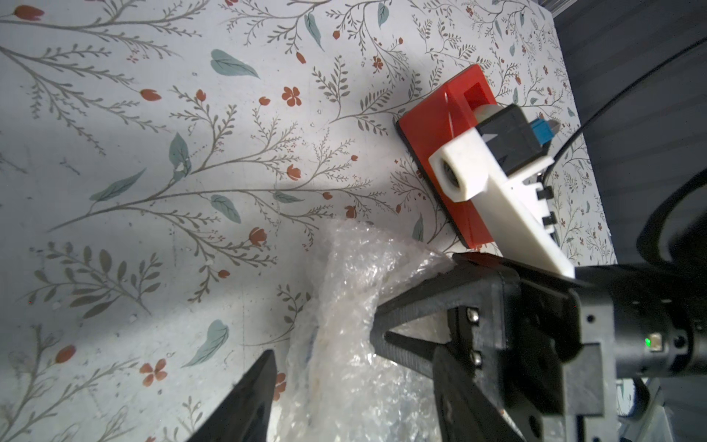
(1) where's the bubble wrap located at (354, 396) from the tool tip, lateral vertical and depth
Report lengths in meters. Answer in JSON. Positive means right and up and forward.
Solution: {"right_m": 0.001, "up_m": -0.047, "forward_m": 0.014}
